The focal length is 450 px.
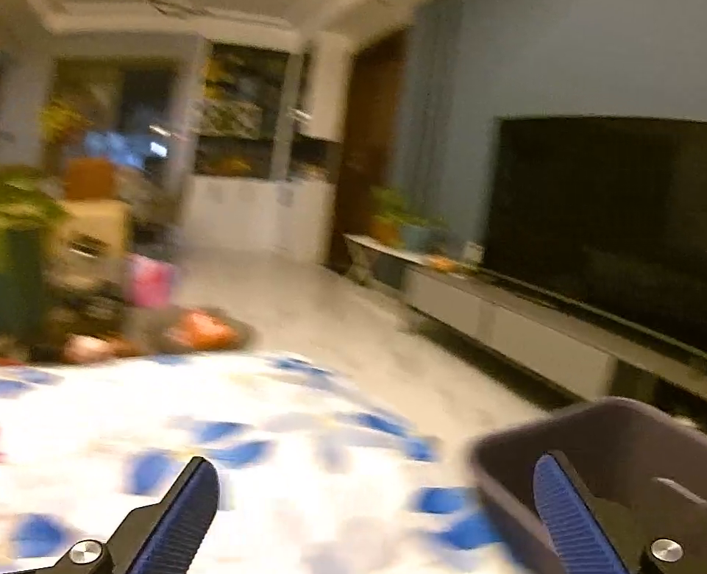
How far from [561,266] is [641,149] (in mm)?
635

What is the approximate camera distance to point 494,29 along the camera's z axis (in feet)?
7.835

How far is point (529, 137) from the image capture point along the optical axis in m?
1.978

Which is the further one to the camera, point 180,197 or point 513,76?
point 180,197

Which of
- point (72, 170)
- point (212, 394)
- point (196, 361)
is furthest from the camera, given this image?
point (72, 170)

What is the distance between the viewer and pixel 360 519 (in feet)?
0.746

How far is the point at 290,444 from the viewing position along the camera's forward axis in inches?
11.42

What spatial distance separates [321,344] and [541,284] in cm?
110.3

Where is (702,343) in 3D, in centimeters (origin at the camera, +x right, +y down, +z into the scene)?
(119.4, 15.3, 119.4)

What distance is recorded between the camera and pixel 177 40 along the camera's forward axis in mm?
4140

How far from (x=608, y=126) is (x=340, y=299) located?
81.81 inches

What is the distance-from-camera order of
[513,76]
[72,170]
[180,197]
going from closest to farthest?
1. [513,76]
2. [72,170]
3. [180,197]

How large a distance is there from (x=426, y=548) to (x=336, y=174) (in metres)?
4.501

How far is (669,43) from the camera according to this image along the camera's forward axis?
136.3 centimetres

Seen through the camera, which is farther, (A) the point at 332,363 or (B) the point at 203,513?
(A) the point at 332,363

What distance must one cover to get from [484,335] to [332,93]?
338.4cm

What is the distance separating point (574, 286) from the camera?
1.744 meters

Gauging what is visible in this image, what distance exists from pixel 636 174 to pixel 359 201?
2.773 m

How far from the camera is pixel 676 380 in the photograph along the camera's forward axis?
42.99 inches

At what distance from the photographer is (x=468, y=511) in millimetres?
252

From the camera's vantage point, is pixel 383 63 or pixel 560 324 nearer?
pixel 560 324

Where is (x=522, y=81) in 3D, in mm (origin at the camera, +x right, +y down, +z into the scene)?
(911, -1174, 2195)

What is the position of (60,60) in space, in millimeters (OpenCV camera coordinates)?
(-3162, -2558, 3646)
